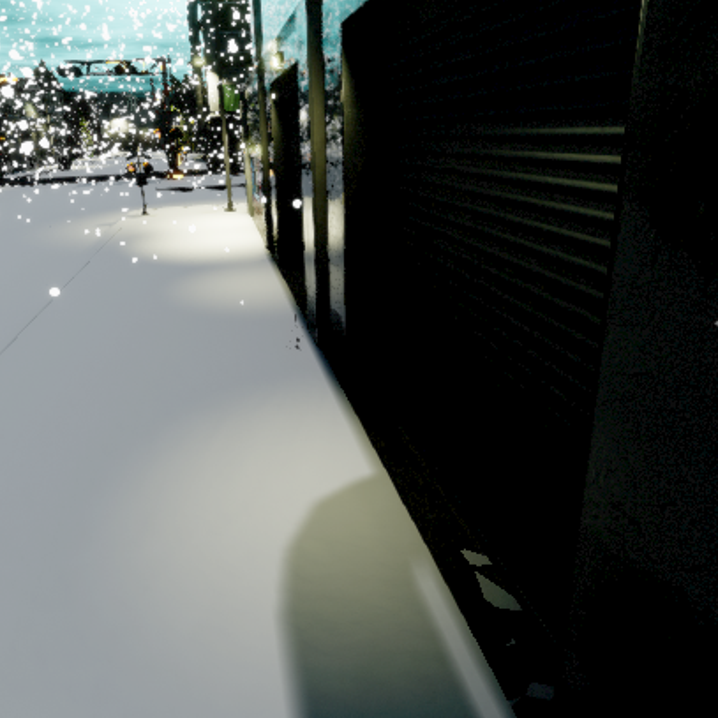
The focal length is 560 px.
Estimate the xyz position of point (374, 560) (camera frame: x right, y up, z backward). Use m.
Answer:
(0.09, -1.54, -4.56)

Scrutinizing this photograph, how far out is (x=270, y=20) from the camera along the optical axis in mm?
11971

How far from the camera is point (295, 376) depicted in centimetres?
775

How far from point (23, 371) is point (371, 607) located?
648 centimetres

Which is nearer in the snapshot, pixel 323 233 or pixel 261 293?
pixel 323 233

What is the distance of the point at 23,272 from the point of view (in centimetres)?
1493

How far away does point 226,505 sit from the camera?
5.13 metres

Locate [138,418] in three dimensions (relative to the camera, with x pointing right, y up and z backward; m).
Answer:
(-2.66, -0.71, -6.60)

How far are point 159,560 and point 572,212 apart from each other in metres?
3.88

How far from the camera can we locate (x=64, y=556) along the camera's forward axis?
4491 millimetres

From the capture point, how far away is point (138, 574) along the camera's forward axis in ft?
14.2

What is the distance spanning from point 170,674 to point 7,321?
31.2 feet

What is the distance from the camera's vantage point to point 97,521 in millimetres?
4894

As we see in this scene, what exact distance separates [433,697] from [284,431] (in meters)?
3.33

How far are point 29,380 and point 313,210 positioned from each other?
4704 mm

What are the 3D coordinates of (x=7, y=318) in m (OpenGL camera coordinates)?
(-7.35, 0.84, -11.09)

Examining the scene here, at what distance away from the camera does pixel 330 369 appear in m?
7.99

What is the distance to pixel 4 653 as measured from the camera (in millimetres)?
3659

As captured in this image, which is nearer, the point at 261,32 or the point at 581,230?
the point at 581,230

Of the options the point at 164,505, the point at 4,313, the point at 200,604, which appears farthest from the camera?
the point at 4,313

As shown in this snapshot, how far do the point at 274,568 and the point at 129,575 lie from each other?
1.10 meters

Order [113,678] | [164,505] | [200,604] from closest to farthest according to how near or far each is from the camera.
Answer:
[113,678]
[200,604]
[164,505]

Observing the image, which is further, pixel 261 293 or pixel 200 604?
pixel 261 293
